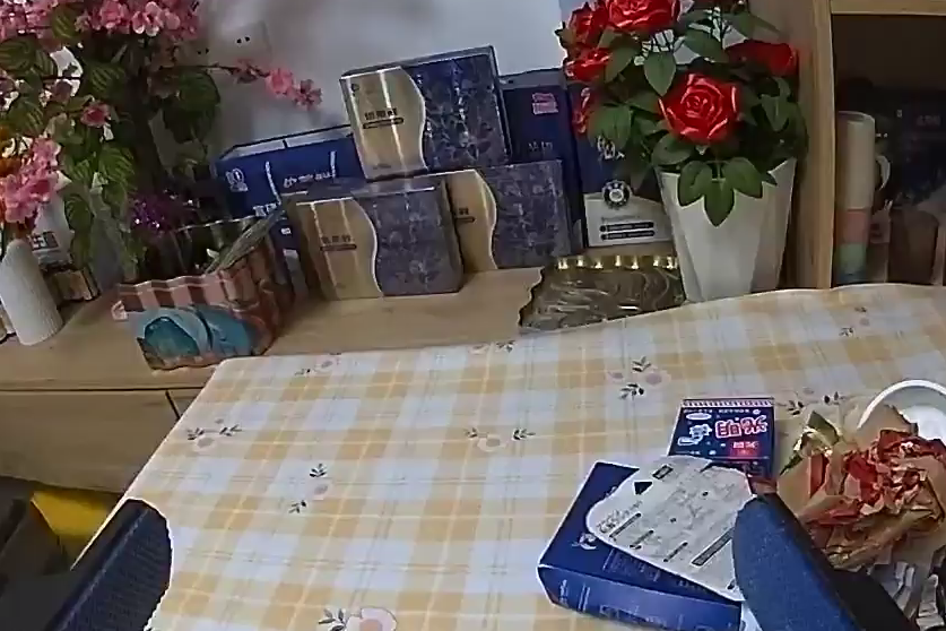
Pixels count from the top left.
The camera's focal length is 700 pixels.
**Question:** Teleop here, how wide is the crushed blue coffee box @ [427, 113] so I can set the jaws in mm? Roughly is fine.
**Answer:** 214 mm.

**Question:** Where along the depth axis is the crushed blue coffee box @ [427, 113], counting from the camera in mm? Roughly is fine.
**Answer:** 929 mm.

